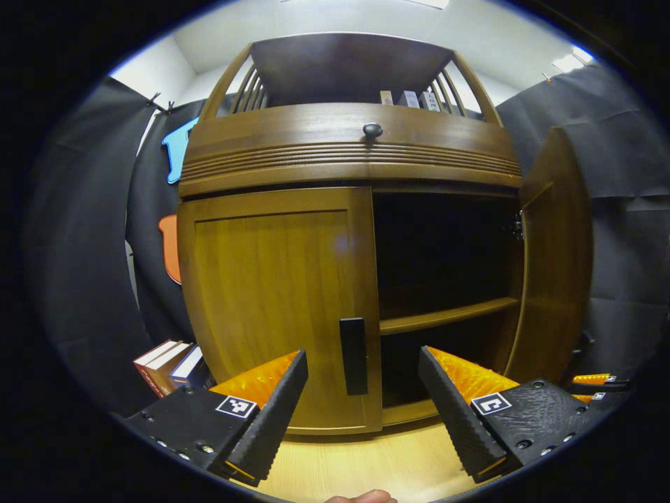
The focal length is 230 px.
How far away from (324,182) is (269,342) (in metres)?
0.253

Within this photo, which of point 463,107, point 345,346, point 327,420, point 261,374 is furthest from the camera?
point 463,107

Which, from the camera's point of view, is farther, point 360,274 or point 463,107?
point 463,107

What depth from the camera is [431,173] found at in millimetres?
267

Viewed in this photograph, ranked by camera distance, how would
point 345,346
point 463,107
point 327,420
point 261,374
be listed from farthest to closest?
point 463,107 > point 327,420 > point 345,346 > point 261,374

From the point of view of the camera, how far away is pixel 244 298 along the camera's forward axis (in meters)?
0.273

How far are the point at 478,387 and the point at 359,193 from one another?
9.98 inches

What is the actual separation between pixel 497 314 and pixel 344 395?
351 millimetres

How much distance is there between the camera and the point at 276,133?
0.854 feet

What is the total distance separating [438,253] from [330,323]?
39.8 centimetres

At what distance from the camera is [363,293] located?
0.919ft

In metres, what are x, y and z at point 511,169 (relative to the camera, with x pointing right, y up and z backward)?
(0.298, 0.167, -0.271)

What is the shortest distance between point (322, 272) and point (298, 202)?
0.334 ft

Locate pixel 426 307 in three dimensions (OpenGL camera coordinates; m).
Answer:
(0.148, -0.106, -0.333)

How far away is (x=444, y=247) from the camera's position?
1.773 ft

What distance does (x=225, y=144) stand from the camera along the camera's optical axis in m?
0.256

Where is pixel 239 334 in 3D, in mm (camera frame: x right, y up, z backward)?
(-140, -130, -276)

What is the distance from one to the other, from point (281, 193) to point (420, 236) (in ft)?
1.321

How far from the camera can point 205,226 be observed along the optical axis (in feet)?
0.851

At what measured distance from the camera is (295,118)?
0.262 metres

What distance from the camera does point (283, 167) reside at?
0.261 metres

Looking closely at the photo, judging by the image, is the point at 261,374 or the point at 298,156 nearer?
the point at 261,374

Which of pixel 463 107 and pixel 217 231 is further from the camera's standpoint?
pixel 463 107
